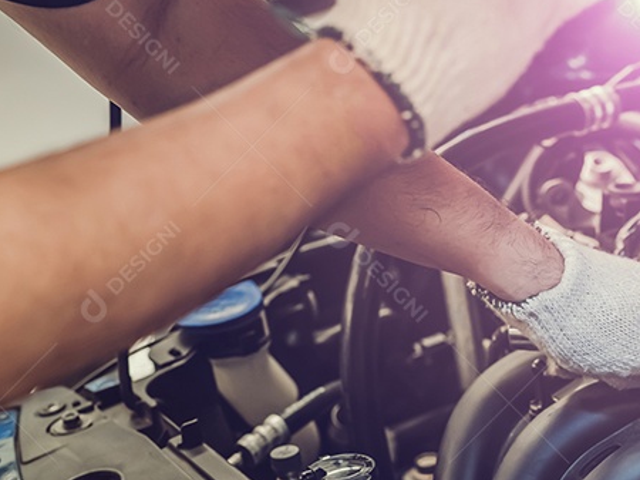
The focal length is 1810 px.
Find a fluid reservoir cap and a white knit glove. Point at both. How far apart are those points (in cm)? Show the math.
Fluid reservoir cap: at (229, 322), depth ≈ 130.6 cm
White knit glove: at (622, 321), depth ≈ 110.6 cm
Offset across the image ≈ 27.1 cm
Depth offset = 130.6 - 110.6 = 20.0 cm
Distance = √(offset across the image² + depth offset²) = √(27.1² + 20.0²) = 33.7 cm
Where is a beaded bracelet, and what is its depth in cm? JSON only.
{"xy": [391, 94], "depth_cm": 84.9}
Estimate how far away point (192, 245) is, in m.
0.834
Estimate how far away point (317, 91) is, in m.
0.838
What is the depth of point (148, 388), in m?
1.282
